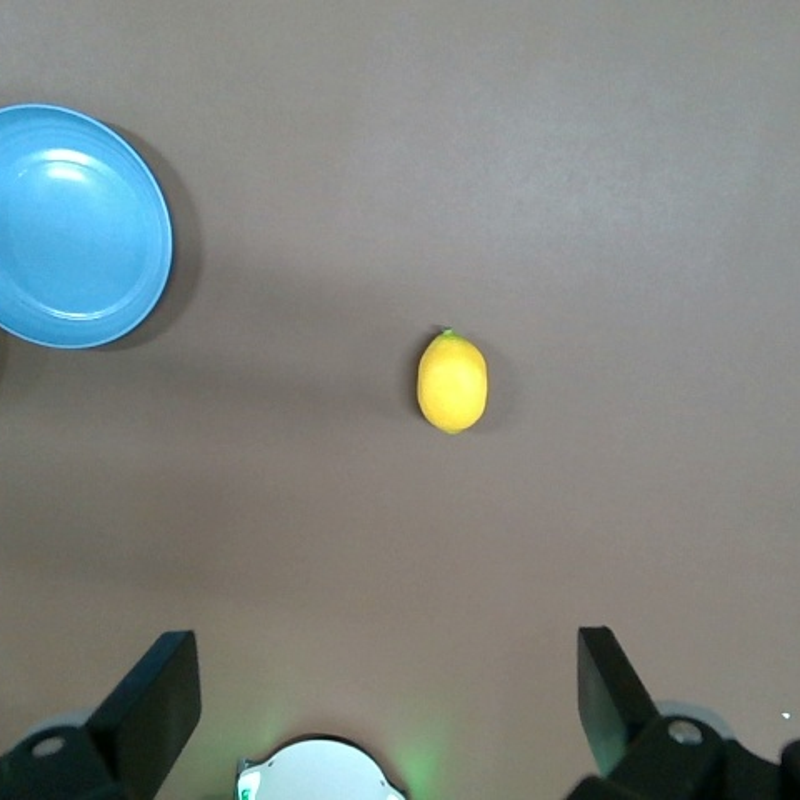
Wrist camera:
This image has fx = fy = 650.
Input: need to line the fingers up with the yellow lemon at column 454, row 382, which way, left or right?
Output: right
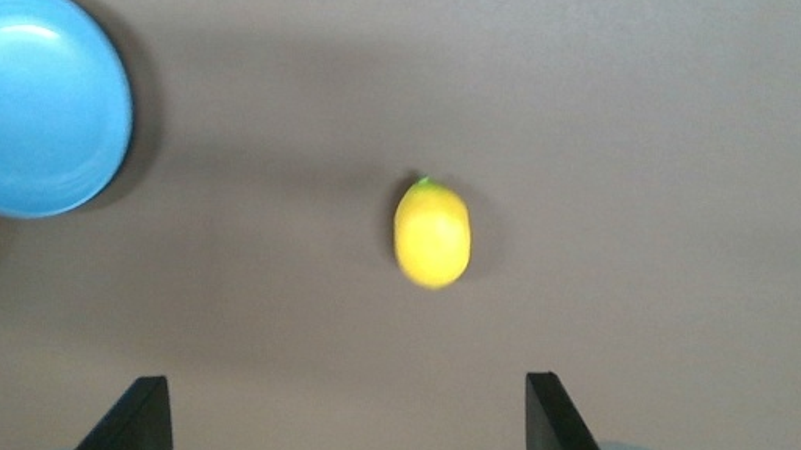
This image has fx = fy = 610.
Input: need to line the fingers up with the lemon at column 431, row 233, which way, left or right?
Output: right
